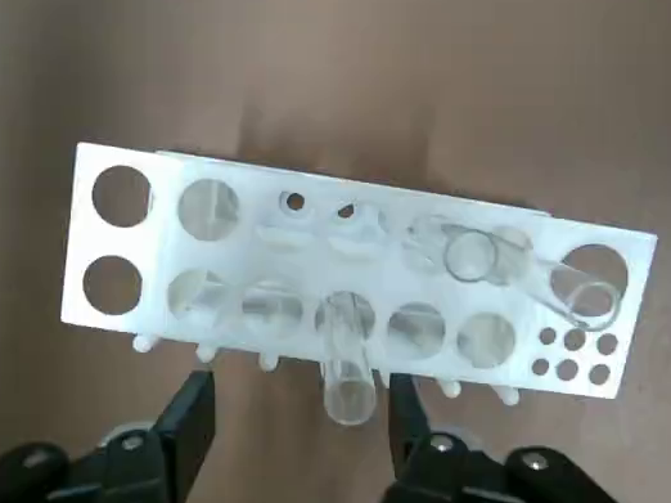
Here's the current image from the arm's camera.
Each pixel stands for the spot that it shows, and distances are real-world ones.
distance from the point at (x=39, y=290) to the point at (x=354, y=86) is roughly 20.7 cm
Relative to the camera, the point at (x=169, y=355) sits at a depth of 28.3 cm.
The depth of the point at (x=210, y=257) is 17.9 cm.
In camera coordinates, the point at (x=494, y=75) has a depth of 26.6 cm.
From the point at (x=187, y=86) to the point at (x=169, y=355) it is 14.9 cm.
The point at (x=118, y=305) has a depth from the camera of 27.8 cm.
